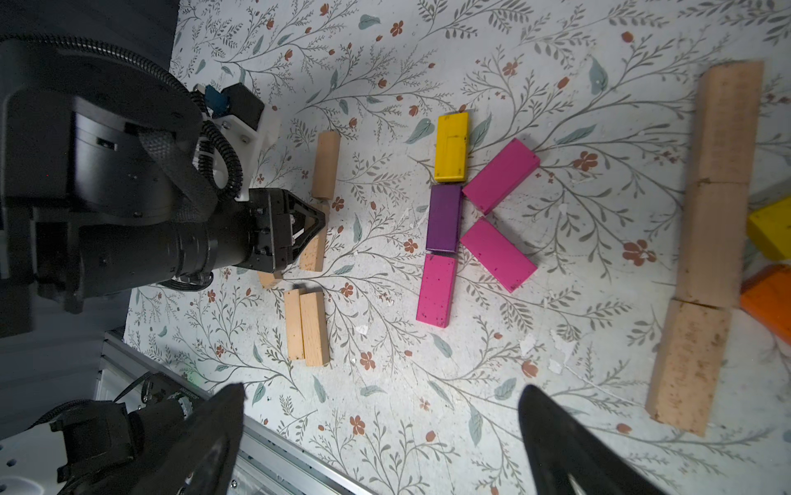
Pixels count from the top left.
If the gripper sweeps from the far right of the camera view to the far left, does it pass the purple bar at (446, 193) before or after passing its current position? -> before
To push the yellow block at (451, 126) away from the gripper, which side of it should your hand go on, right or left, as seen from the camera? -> left
